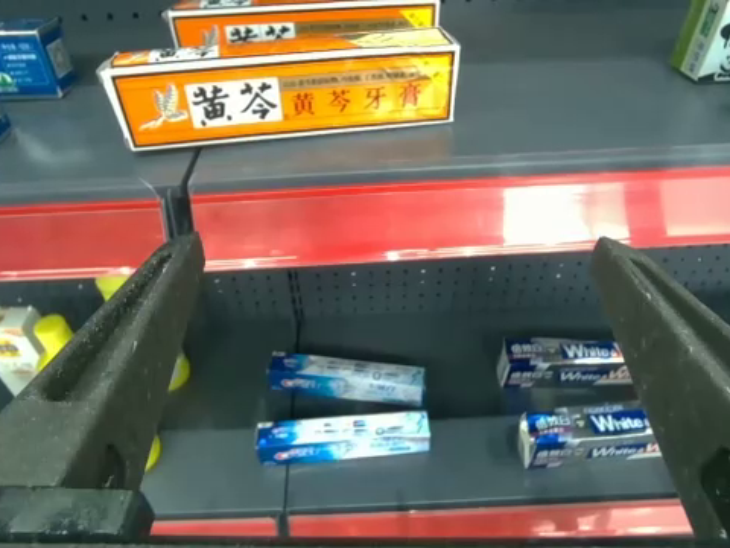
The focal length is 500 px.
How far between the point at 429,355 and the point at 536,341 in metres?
0.138

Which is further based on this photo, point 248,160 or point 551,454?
point 551,454

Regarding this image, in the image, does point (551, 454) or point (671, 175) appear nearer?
point (671, 175)

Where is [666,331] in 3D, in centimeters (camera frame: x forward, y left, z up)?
(9.4, -5.7, -1.1)

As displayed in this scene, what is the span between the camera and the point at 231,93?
0.285m

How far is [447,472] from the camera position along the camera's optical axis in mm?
551

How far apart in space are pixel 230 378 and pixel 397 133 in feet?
1.500

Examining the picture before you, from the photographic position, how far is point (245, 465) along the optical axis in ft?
1.842

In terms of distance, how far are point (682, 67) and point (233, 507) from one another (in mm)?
569

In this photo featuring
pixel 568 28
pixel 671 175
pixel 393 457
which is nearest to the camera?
pixel 671 175

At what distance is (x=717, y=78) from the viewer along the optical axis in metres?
0.337

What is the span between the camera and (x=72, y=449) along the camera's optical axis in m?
0.069

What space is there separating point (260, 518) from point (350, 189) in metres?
0.413

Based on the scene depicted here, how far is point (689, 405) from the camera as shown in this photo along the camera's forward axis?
87mm

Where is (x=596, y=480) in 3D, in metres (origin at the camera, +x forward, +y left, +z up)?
(0.540, -0.253, -0.226)

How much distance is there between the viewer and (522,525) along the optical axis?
0.533m

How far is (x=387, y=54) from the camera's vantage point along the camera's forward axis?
0.283 meters

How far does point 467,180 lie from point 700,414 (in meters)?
0.196

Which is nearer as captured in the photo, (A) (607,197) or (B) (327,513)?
(A) (607,197)

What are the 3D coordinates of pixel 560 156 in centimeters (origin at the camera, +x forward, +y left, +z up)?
(27.0, -10.5, 6.4)

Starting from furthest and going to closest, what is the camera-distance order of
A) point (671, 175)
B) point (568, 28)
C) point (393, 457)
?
point (393, 457) → point (568, 28) → point (671, 175)

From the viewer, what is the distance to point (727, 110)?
0.305 meters

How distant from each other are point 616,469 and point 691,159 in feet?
1.349
